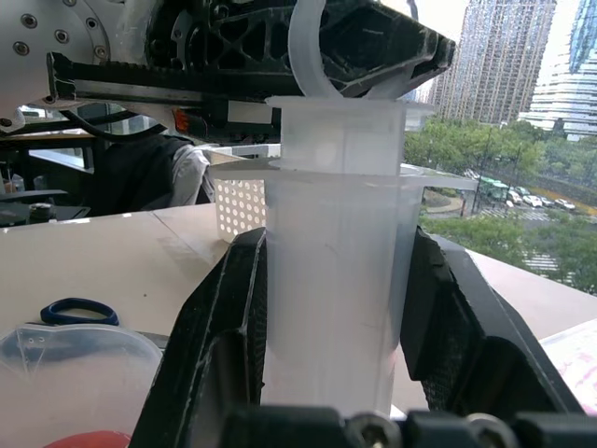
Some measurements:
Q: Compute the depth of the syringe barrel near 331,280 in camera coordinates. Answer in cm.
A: 8.0 cm
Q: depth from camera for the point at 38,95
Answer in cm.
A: 16.9 cm
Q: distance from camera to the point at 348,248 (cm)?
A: 7.7 cm
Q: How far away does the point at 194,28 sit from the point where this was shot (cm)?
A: 11.4 cm
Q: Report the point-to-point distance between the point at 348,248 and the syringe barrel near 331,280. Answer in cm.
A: 0.8 cm
